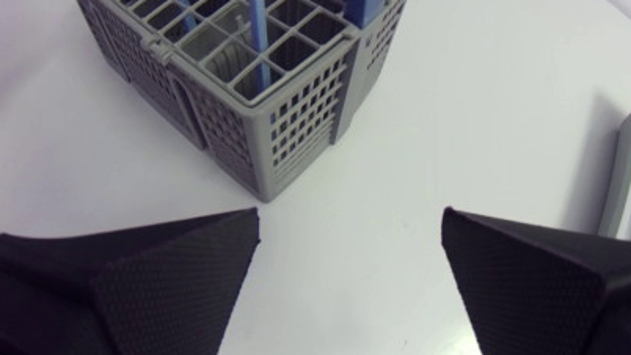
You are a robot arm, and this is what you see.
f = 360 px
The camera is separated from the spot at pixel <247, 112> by 5.3 inches.
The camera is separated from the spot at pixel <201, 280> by 3.0 inches.
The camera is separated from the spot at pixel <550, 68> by 12.1 inches.
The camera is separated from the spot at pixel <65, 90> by 10.3 inches.
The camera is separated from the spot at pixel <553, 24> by 13.4 inches.
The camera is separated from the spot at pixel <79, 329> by 1.5 inches.
